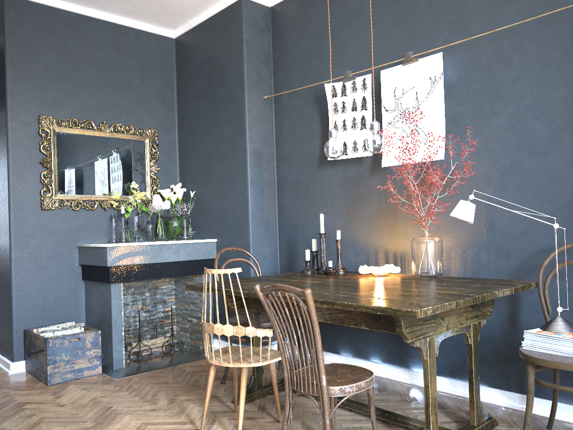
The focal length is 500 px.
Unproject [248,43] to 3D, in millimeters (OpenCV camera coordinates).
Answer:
(-312, -1481, 4096)

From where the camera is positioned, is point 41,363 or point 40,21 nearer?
point 41,363

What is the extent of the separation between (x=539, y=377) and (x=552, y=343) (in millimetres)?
622

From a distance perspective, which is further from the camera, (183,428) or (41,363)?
(41,363)

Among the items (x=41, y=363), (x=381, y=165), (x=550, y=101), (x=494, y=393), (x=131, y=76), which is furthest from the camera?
(x=131, y=76)

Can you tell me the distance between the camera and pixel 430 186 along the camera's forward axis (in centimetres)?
315

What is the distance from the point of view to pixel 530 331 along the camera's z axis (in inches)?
89.1

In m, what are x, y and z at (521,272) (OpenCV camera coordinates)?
(1.30, 0.28, 2.74)

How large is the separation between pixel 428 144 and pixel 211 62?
228 centimetres

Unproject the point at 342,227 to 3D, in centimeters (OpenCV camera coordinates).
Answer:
(42, 3, 370)

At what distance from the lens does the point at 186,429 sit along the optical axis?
103 inches

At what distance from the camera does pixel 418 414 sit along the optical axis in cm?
271

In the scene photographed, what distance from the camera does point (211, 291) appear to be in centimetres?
277

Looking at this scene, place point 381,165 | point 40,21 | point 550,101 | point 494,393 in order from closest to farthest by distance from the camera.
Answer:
1. point 550,101
2. point 494,393
3. point 381,165
4. point 40,21

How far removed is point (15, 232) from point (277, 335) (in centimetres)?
277

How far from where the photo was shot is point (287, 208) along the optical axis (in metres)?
4.15

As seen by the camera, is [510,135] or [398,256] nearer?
[510,135]

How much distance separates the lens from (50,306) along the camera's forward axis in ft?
13.2

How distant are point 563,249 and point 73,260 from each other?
360 cm

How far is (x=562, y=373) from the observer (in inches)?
102

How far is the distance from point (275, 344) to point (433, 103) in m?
2.30

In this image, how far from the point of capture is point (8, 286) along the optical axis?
3.91 metres

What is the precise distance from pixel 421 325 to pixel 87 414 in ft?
6.61
